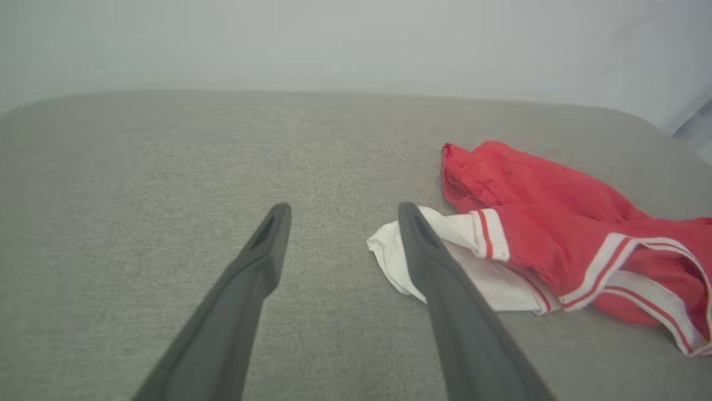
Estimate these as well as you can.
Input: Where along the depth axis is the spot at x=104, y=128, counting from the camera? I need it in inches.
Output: 11.5
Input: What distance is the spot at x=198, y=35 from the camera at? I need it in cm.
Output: 45.9
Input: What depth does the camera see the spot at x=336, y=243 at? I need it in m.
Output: 0.219
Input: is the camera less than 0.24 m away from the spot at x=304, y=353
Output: yes
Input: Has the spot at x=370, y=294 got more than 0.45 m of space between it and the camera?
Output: no
